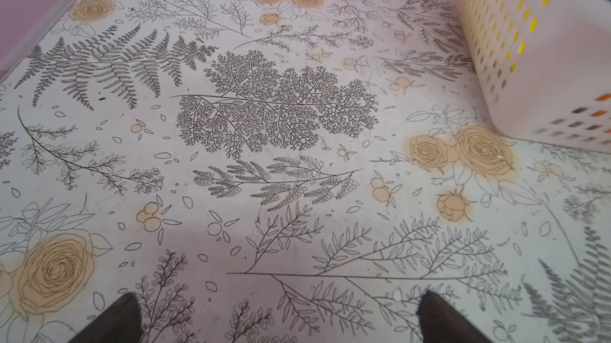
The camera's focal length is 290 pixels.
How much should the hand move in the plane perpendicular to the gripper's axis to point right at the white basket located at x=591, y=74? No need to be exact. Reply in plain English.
Pointing the fingers straight at the white basket calls for a shift of 167 millimeters right and 51 millimeters up.
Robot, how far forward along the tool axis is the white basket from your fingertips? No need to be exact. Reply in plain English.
The white basket lies ahead of the gripper tips, along the gripper axis, by 89 millimeters.
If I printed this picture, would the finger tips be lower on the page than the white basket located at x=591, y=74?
Yes.
